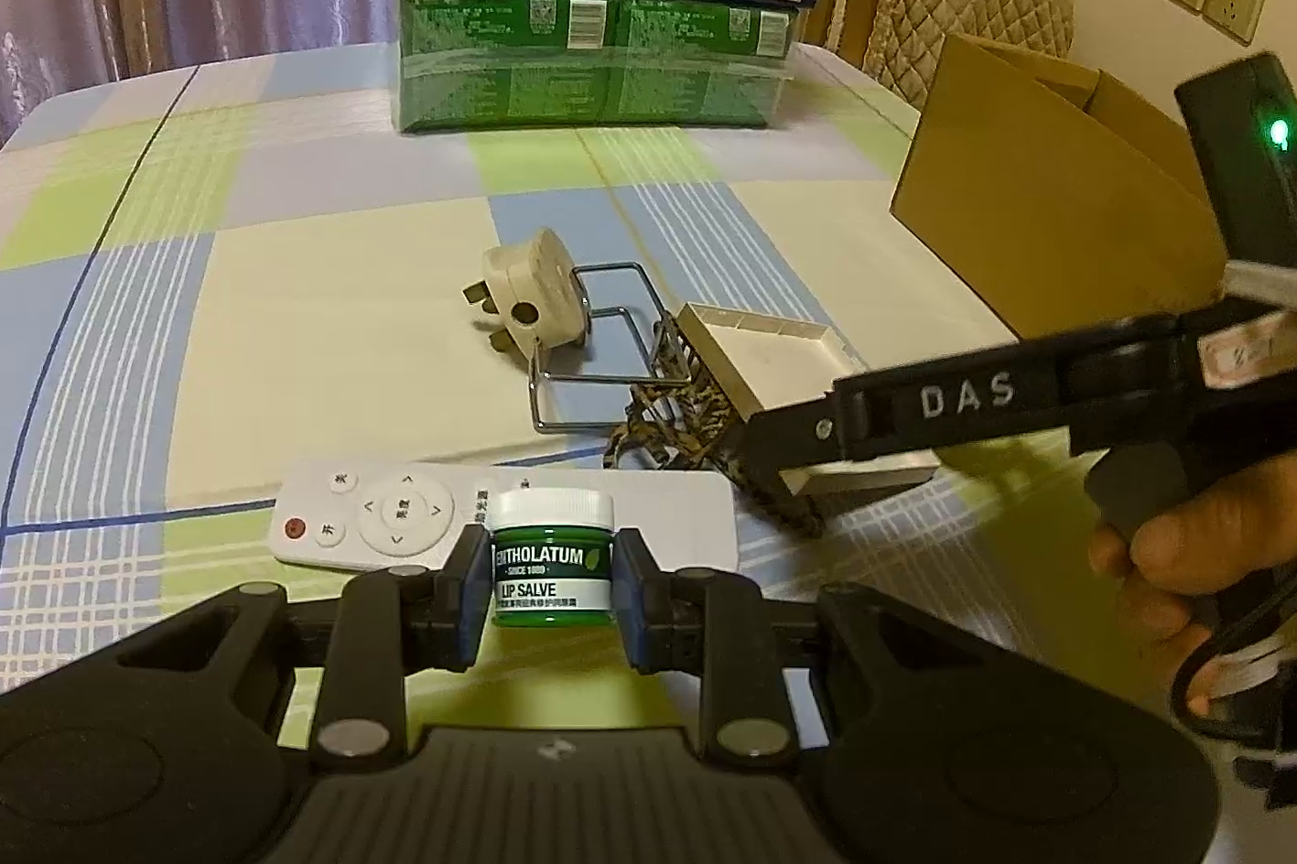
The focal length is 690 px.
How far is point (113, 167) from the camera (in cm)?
35.9
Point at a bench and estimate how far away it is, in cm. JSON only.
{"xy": [278, 307], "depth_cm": 28.0}
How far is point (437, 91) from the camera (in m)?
0.380
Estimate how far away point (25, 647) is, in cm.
15.9
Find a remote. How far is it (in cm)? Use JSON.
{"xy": [387, 514], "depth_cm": 20.3}
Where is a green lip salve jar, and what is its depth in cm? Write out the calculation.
Location: (551, 559)
Edge pixels: (550, 488), (550, 625)
Apparent size = 625 - 488 = 137 px
True size ≈ 2.9 cm
Depth = focal length * true size / apparent size = 690 * 2.9 / 137 = 14.6 cm
